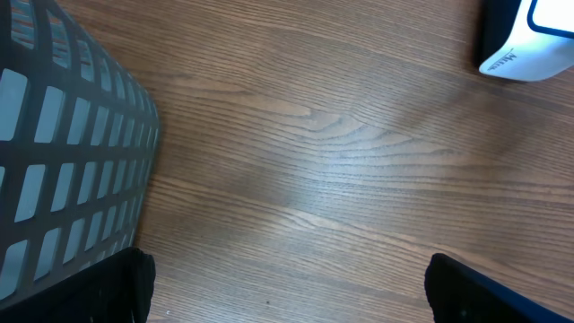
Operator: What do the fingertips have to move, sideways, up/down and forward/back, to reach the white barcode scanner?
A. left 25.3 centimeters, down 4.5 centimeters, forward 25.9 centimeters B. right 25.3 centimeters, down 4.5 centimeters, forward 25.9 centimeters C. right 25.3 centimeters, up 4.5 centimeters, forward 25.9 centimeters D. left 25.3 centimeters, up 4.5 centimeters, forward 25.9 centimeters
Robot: C
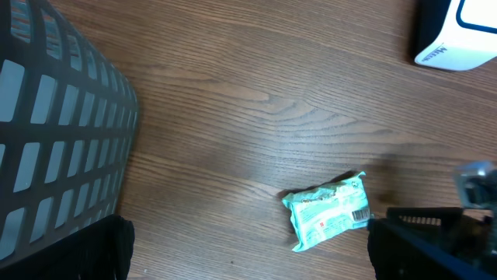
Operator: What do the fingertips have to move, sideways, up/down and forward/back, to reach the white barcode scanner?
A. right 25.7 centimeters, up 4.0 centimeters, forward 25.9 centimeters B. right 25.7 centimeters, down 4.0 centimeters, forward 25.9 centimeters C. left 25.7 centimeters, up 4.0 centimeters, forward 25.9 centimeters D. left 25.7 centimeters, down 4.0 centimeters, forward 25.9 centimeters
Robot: A
